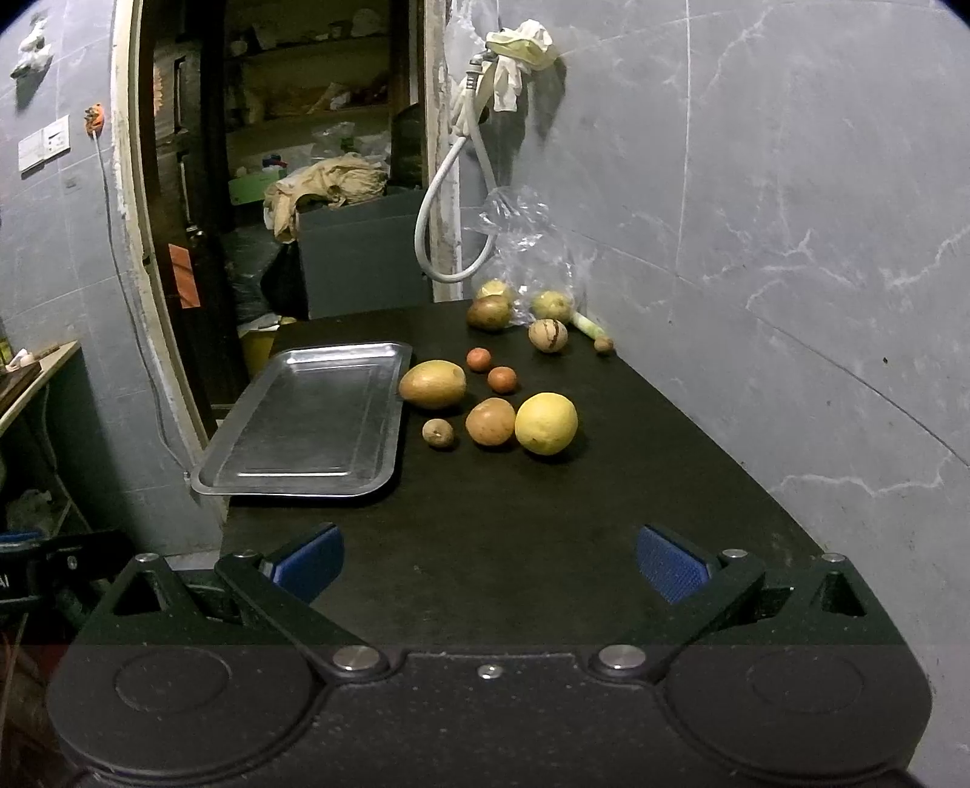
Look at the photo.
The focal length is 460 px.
(1) How much jaw opening does the round orange-brown fruit located at column 490, row 422 require? In centimeters, please.
Solution: 4.7 cm
(2) Is the plastic bag located at column 528, row 243 or is the mango located at column 432, row 383 the farther one from the camera?
Solution: the plastic bag
(3) Between the bare metal tray located at column 310, row 419 and the big yellow citrus located at column 546, row 423, which is further from where the shot was taken?
Solution: the bare metal tray
(4) Can you measure the black table located at column 516, row 516 to the plastic bag located at column 528, row 243? In centimeters, please.
Solution: 44.0 cm
